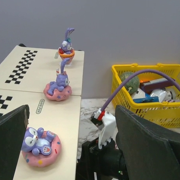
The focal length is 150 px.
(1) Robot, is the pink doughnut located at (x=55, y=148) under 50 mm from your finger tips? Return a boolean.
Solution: False
